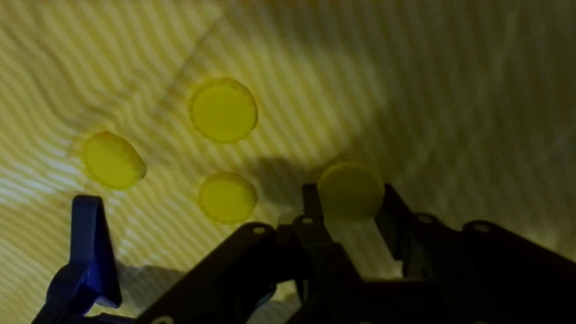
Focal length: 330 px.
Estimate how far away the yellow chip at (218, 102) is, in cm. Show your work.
Actual size: about 3.2 cm
Edge pixels: (208, 81), (238, 140)
Apparent size = sqrt((238 - 208)^2 + (140 - 81)^2) = 66 px
Depth = focal length * actual size / apparent size = 330 * 3.2 / 66 = 16.0 cm
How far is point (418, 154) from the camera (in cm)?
16.0
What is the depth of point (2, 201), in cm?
19.1
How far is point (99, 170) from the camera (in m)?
0.178
